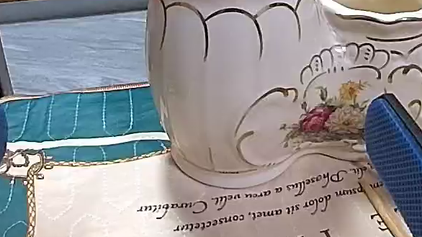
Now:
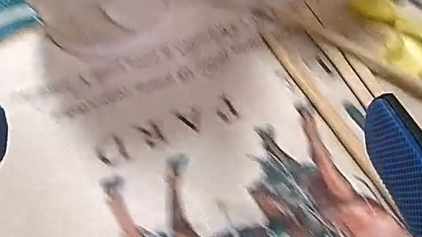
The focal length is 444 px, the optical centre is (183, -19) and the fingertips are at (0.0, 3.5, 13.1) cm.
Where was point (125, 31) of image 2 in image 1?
[250, 167]
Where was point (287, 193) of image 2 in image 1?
out of view
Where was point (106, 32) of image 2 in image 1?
[235, 165]
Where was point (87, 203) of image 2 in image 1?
out of view
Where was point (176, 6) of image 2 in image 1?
[295, 152]
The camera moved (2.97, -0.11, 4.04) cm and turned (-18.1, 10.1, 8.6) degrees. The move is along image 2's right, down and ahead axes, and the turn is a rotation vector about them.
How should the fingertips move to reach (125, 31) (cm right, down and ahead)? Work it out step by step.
Same point in image 1: (250, 167)
Lens distortion: too large to triangulate
Estimated depth ≈ 20.1 cm
Right of the camera = (x - centre x) · depth / focal length = (125 - 183) · 20.1 / 444 = -2.6 cm
Down from the camera = (y - centre y) · depth / focal length = (31 - (-19)) · 20.1 / 444 = 2.3 cm
From the fingertips = (right, down, depth) - fingertips = (-2.6, 2.3, 20.1) - (0.0, 3.5, 13.1) = (-2.6, -1.2, 7.0) cm
Between the fingers? no
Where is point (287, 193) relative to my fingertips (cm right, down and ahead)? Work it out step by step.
Same point in image 1: out of view, so can't triangulate
Estimated depth ≈ 14.8 cm
Right of the camera ≈ 3.9 cm
Down from the camera ≈ 7.8 cm
From the fingertips = (right, down, depth) - fingertips = (3.9, 7.8, 14.8) - (0.0, 3.5, 13.1) = (3.9, 4.3, 1.7) cm
Between the fingers? no
